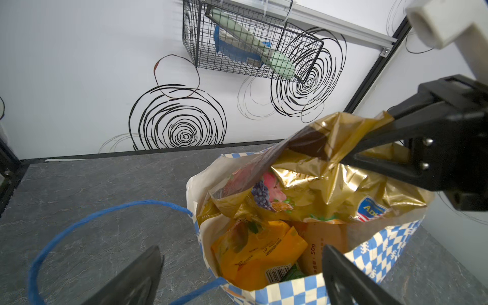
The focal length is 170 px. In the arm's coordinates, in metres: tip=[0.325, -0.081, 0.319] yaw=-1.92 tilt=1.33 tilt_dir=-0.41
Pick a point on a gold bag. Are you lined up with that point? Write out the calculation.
Gold bag: pixel (329, 182)
Where the gripper would land, going straight down: below the image
Error right in the image ≈ 0.106 m
Error up in the image ≈ 0.085 m
Image right, in the arm's axes = (cos(yaw), sin(yaw)) = (cos(-1.92), sin(-1.92)) = (-0.342, -0.940)
Image up, in the arm's axes = (-sin(yaw), cos(yaw)) = (0.940, -0.342)
Move = error right × image right + error up × image up = 0.106 × (-0.342, -0.940) + 0.085 × (0.940, -0.342) = (0.044, -0.129) m
New position = tip + move = (0.325, -0.081) + (0.044, -0.129) = (0.369, -0.210) m
Length of the move = √(0.044² + (-0.129)²) = 0.136 m
Lined up (within 0.02 m)? 0.136 ≥ 0.02, so no
